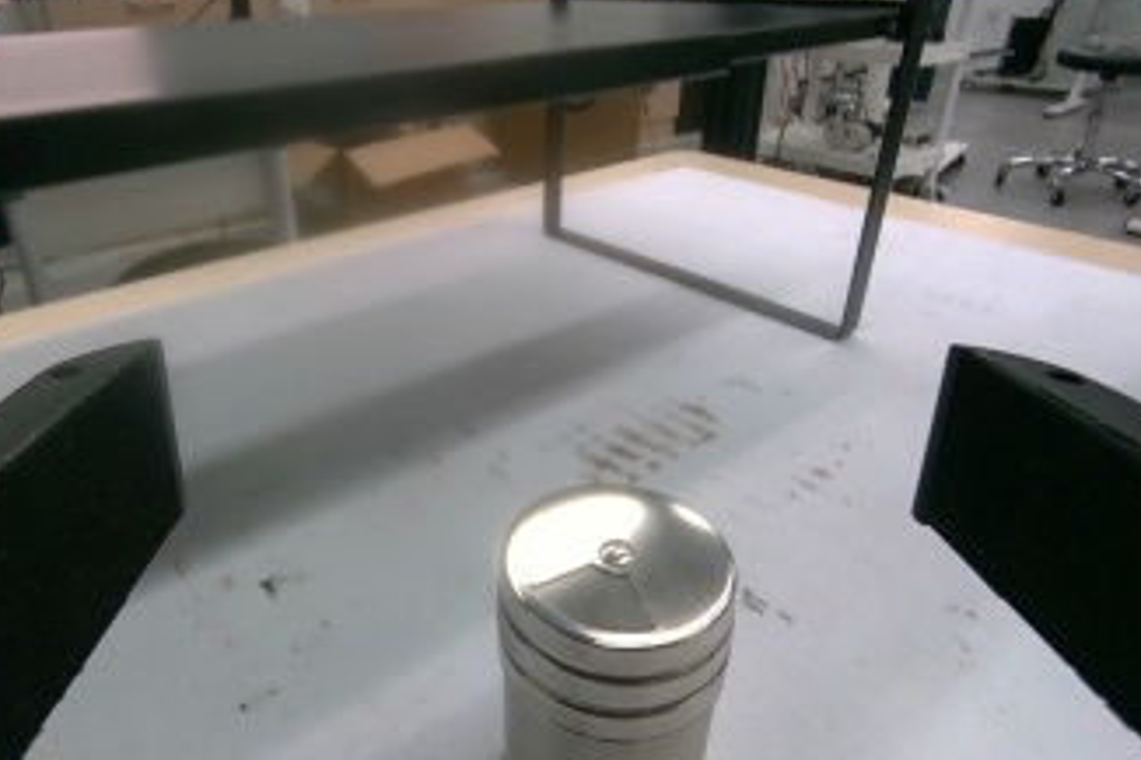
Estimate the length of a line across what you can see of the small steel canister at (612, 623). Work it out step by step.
Physical size ≈ 3.8 cm
Endpoints: (502, 623), (733, 623)
Size in the image = 733 - 502 = 231 px
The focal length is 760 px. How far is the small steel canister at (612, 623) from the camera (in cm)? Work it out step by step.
Depth = focal length · physical size / size in the image = 760 · 3.8 / 231 = 12.5 cm
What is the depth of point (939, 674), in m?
0.201
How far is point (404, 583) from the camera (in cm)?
23.4
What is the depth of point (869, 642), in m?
0.211
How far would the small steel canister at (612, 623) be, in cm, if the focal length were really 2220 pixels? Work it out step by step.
Depth = focal length · physical size / size in the image = 2220 · 3.8 / 231 = 36.5 cm
